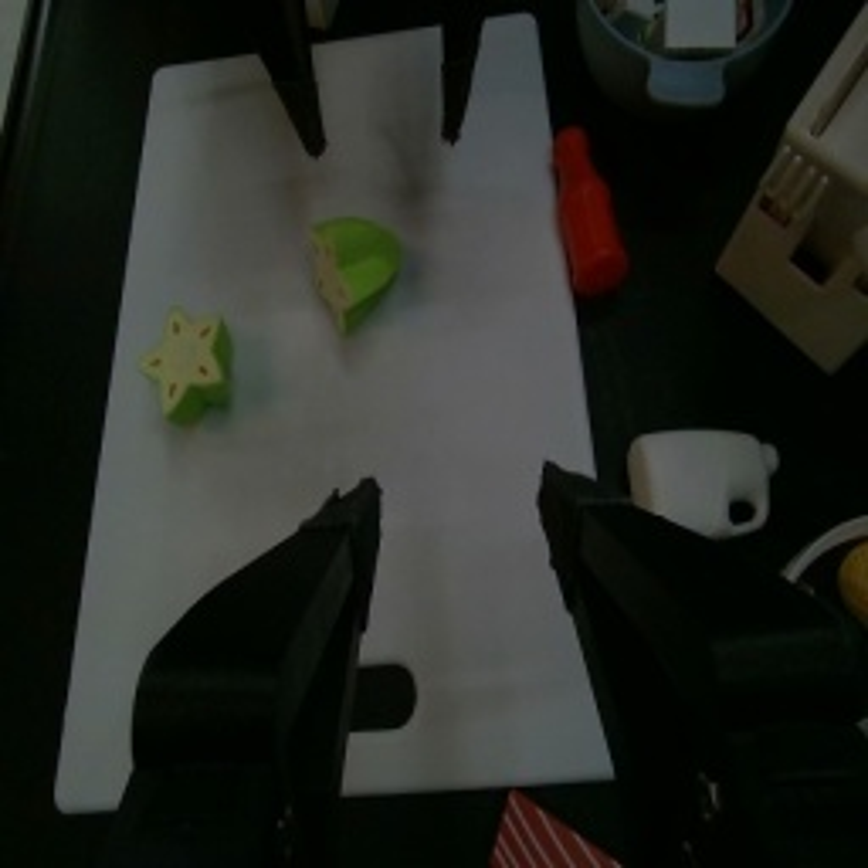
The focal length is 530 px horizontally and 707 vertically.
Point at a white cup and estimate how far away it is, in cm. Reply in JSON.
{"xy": [696, 479], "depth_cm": 23.3}
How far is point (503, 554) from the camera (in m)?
0.24
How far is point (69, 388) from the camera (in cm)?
29.1
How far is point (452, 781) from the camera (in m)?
0.22
